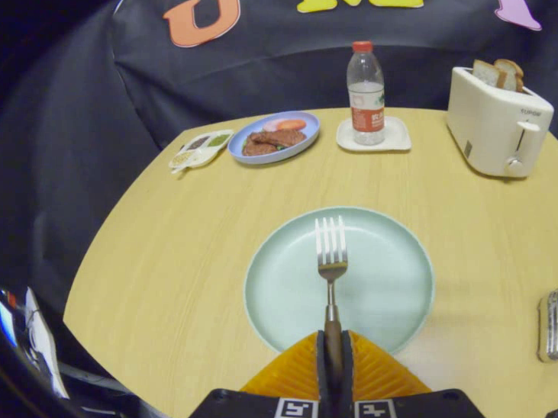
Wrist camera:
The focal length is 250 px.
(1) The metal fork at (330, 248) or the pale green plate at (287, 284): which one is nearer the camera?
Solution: the metal fork
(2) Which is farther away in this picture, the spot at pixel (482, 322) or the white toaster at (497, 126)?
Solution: the white toaster at (497, 126)
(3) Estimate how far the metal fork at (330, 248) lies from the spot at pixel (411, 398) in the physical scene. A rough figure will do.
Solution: 16 cm
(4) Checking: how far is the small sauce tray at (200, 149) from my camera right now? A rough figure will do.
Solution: 61 cm
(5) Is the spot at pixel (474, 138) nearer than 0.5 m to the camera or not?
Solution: yes
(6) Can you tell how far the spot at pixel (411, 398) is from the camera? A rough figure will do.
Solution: 5 cm
